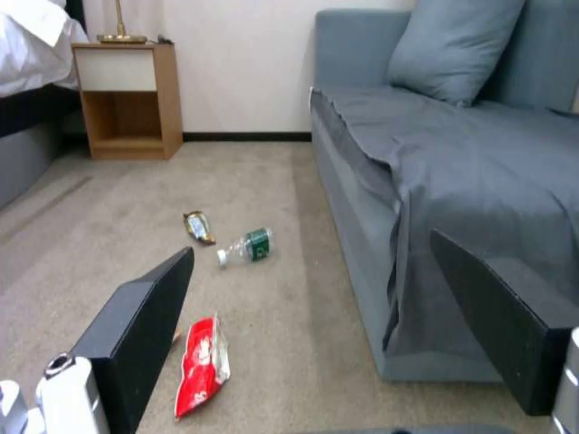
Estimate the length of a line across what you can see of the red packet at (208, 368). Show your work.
True size ≈ 9.3 cm
Opposite edges: (181, 365), (230, 372)
Size in pixels = √((230 − 181)² + (372 − 365)²) = 49 px
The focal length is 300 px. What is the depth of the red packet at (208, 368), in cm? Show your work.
Distance = focal length × true size ÷ size in pixels = 300 × 9.3 ÷ 49 = 56.9 cm
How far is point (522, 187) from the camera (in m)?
0.434
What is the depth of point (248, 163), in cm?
157.4
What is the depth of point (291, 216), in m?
1.108
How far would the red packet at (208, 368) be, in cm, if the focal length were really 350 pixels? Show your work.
Distance = focal length × true size ÷ size in pixels = 350 × 9.3 ÷ 49 = 66.4 cm
